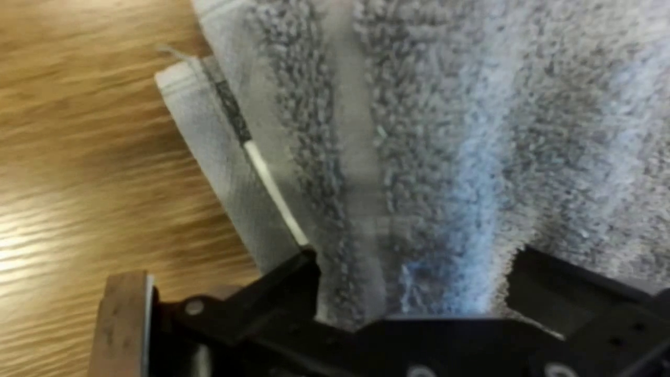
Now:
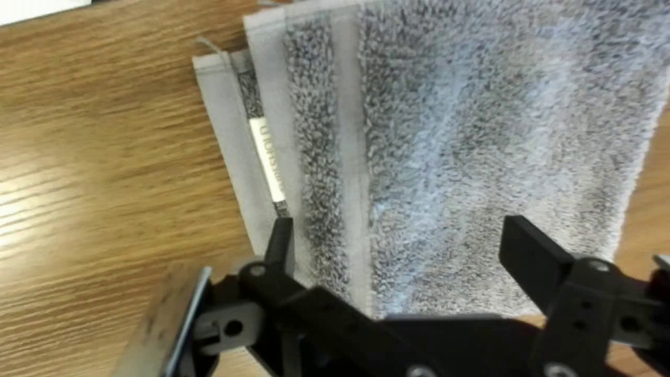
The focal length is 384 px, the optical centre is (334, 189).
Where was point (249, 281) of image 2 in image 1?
on the gripper
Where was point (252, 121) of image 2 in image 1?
moved
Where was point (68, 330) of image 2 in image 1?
out of view
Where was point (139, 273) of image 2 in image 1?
out of view
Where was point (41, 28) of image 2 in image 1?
out of view
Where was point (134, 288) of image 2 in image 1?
out of view
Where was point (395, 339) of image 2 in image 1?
on the gripper
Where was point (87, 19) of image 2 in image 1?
out of view
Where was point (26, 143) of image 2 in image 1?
out of view
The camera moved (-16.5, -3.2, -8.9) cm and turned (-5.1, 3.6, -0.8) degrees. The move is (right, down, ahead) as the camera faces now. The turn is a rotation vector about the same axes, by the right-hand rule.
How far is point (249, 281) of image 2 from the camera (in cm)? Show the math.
Same point in image 1: it moves with the camera, so can't triangulate
Estimated depth ≈ 11.0 cm
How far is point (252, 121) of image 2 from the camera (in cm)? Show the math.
Same point in image 1: it moved, so can't triangulate
Estimated depth ≈ 15.5 cm
